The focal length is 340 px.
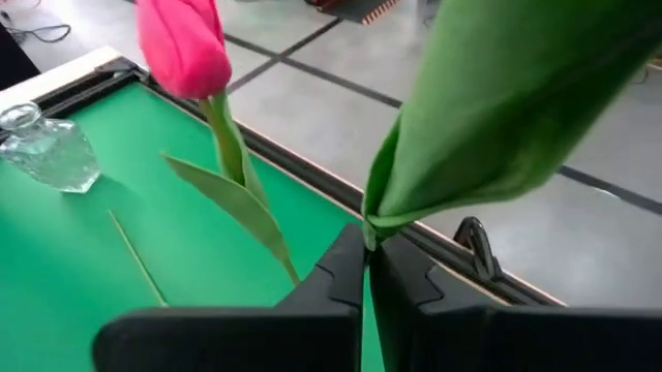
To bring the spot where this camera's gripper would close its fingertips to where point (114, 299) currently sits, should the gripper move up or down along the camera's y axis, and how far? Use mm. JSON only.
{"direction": "down", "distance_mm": 113}

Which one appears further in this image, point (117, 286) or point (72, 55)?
point (72, 55)

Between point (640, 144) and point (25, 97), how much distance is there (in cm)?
239.6

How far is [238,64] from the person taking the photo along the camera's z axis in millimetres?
2383

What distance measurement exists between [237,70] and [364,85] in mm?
897

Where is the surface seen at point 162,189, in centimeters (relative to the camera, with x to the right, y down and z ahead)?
(-24.5, 0.6, 49.1)

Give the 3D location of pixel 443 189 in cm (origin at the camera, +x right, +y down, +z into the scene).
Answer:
(2.7, 0.1, 8.0)

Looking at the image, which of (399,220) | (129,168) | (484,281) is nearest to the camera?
(399,220)

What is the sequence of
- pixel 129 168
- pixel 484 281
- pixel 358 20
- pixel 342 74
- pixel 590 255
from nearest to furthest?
pixel 484 281 → pixel 129 168 → pixel 590 255 → pixel 342 74 → pixel 358 20

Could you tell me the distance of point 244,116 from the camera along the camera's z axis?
1.976 meters

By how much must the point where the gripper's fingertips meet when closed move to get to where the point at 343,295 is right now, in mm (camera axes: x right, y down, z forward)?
(-8, 2, -46)

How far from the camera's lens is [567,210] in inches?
57.13

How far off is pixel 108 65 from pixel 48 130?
32.4cm

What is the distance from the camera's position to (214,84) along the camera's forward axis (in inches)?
5.55

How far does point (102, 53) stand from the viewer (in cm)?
73.4

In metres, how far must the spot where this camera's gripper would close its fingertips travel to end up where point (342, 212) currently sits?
0.344

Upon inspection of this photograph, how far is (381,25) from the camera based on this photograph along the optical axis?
2687 millimetres

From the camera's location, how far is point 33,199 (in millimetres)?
488

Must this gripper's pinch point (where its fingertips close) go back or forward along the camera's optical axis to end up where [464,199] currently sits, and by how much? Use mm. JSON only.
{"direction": "back", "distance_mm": 29}

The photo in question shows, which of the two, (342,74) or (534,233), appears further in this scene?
(342,74)

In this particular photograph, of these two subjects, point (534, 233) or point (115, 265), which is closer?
point (115, 265)

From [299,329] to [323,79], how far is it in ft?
7.540

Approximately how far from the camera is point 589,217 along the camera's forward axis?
1.422 meters

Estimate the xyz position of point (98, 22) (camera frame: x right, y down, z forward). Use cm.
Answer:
(-200.7, -142.1, 289.4)

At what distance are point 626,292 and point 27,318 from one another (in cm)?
165.2

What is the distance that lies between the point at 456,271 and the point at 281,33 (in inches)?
105.54

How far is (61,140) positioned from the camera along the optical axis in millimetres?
431
